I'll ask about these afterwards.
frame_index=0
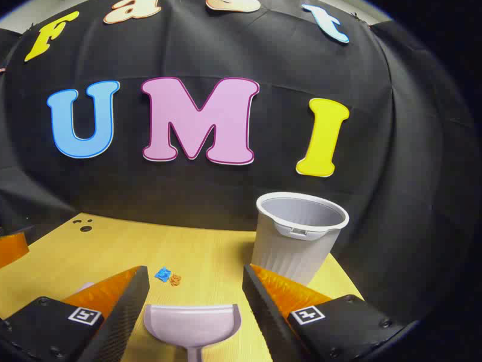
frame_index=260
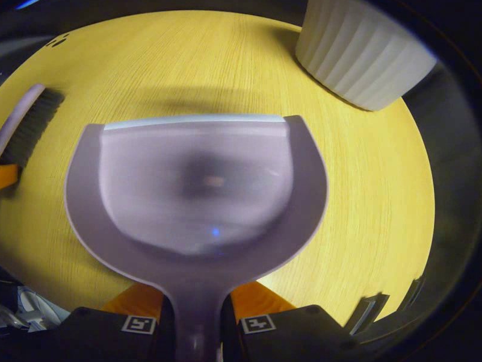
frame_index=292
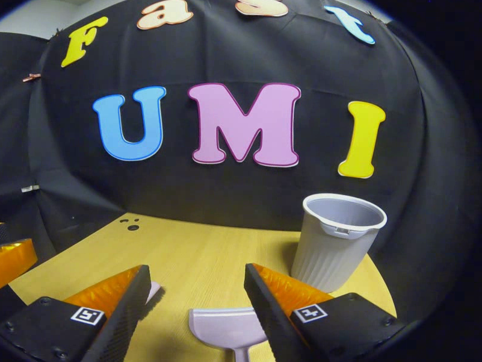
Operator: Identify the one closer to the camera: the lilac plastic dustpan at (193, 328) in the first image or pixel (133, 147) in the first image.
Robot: The lilac plastic dustpan at (193, 328) in the first image.
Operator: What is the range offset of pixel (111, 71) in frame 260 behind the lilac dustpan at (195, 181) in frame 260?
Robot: 2.6 cm.
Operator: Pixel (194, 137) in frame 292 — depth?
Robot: 53.1 cm.
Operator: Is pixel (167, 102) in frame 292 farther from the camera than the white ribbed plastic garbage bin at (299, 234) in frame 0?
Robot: Yes.
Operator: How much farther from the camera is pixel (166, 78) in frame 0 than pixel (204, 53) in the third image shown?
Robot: 10.0 cm.
